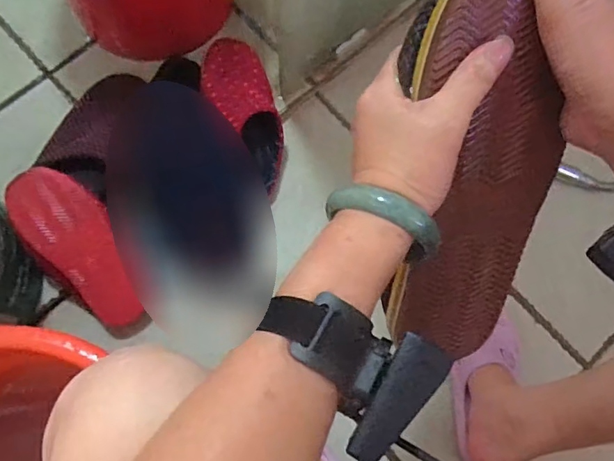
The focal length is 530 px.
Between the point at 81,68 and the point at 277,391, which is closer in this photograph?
the point at 277,391

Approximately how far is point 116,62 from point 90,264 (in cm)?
37.5

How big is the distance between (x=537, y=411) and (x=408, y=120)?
0.446m

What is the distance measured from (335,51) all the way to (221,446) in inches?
29.45

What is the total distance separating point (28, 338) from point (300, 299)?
12.35 inches

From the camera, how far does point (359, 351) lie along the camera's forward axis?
258 mm

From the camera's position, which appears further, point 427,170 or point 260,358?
point 427,170

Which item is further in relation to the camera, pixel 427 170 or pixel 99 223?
pixel 99 223

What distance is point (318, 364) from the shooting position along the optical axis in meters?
0.249

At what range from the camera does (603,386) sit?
1.758 feet

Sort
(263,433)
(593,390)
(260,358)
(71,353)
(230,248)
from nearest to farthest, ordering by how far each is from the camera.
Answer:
(263,433)
(260,358)
(71,353)
(593,390)
(230,248)

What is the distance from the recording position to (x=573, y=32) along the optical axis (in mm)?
280

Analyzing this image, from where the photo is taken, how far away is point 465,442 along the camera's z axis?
72.3 centimetres

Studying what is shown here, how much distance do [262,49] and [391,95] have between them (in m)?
0.617

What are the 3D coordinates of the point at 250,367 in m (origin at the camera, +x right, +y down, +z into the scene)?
(-0.026, 0.063, 0.246)

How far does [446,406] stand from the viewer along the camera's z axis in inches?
29.62

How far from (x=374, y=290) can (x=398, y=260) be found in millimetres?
21

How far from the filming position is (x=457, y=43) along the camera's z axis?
29.3 centimetres

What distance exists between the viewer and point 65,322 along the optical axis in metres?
0.776

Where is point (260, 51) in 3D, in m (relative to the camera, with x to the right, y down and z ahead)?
(-0.077, -0.292, 0.870)

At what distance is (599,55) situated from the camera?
10.71 inches

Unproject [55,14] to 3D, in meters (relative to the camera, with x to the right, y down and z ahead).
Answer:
(-0.422, -0.363, 0.895)

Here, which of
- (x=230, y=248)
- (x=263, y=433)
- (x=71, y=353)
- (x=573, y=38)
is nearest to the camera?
(x=263, y=433)
